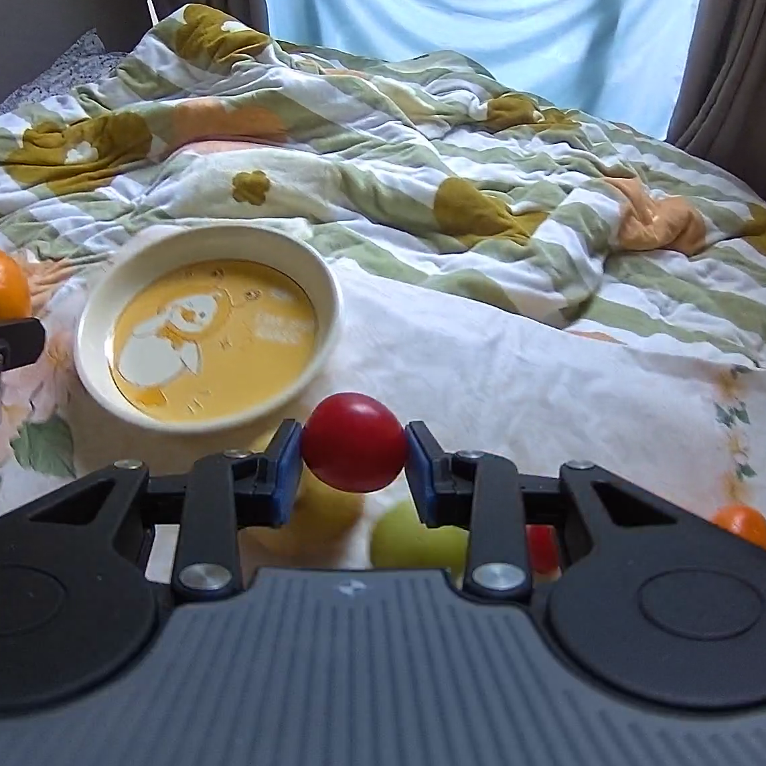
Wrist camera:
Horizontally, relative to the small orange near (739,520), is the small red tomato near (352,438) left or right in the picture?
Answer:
left
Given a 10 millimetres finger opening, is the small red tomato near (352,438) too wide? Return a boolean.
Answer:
True
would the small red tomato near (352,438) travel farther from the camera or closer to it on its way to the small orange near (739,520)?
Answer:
farther
